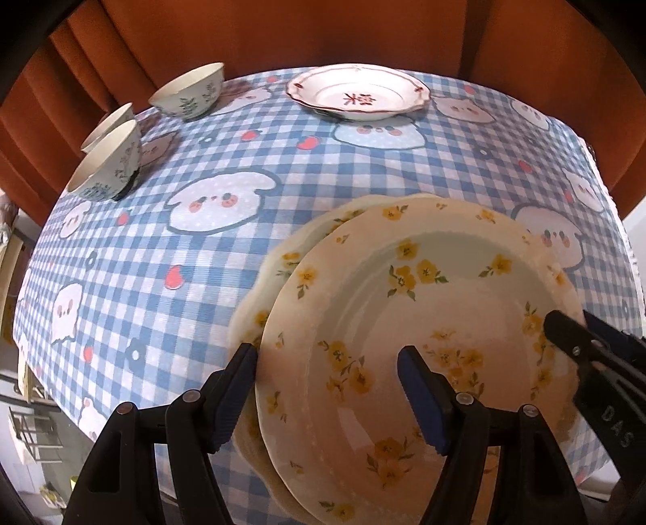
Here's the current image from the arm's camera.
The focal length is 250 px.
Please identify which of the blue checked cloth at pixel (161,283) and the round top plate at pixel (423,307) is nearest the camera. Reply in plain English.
Going with the round top plate.
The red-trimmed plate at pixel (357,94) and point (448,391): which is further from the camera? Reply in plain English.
The red-trimmed plate at pixel (357,94) is farther.
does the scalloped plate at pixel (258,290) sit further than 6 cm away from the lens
Yes.
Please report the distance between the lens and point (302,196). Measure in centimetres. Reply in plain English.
It's 20.0 cm away.
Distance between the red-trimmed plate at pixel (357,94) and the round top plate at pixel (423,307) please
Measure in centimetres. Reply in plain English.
About 29.3 cm, straight-line.
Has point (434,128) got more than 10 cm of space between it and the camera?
Yes.
